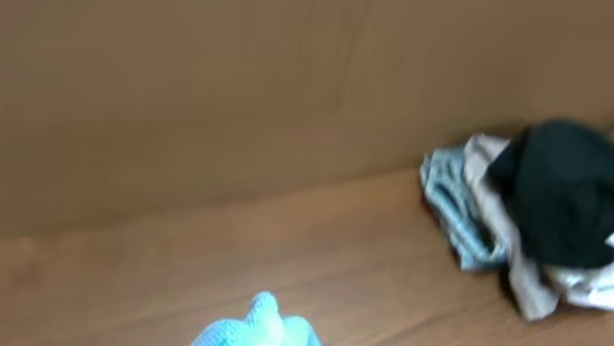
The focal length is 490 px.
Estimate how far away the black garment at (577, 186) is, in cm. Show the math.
Physical size: about 19.4 cm
Endpoints: (547, 123), (613, 258)
Size in pixels = sqrt((613 - 547)^2 + (258 - 123)^2) = 150 px
Distance from the camera = focal length * physical size / size in pixels = 490 * 19.4 / 150 = 63.4 cm
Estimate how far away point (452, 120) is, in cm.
74.4
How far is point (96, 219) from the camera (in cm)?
68.1
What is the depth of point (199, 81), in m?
0.526
